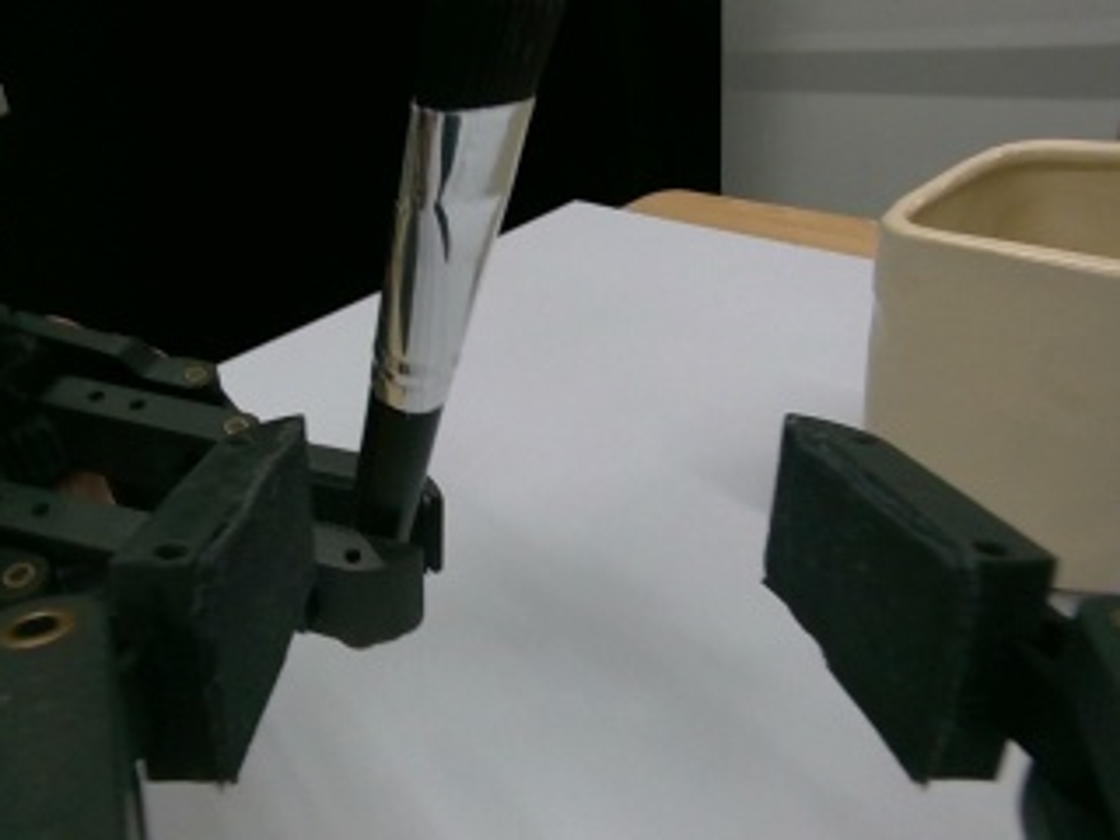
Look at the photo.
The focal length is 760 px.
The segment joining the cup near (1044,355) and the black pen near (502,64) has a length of 17.3 centimetres.
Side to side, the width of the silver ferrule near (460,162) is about 1.2 centimetres.
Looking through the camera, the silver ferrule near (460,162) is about 9.2 centimetres away.
